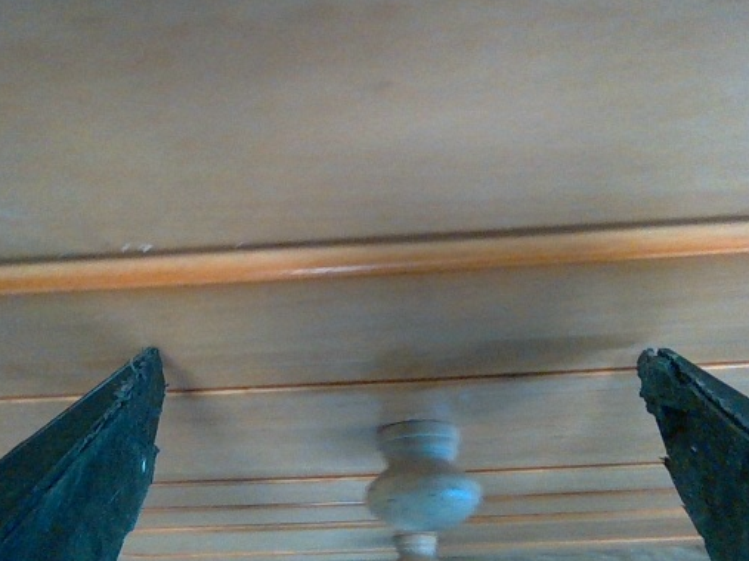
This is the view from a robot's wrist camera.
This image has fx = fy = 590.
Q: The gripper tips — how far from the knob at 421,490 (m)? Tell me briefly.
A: The knob at 421,490 sits 0.046 m from the gripper's fingertips.
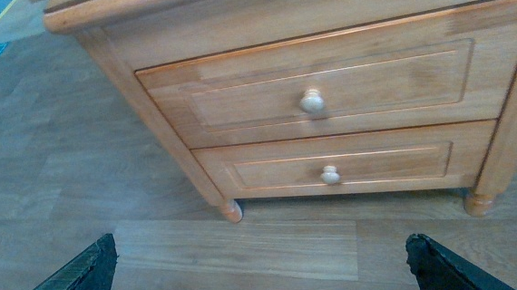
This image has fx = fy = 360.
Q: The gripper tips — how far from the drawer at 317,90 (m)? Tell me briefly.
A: The drawer at 317,90 sits 0.320 m from the gripper's fingertips.
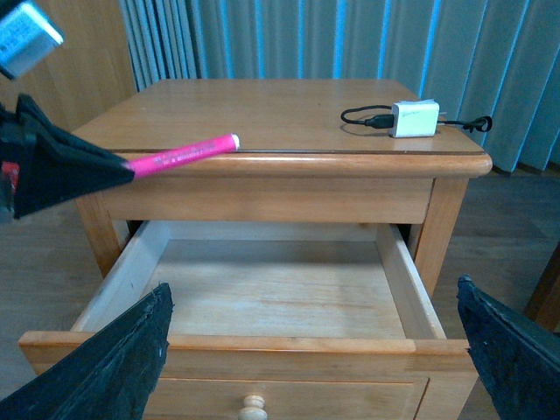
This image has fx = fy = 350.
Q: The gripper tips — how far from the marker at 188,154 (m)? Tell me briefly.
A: The marker at 188,154 sits 0.196 m from the gripper's fingertips.
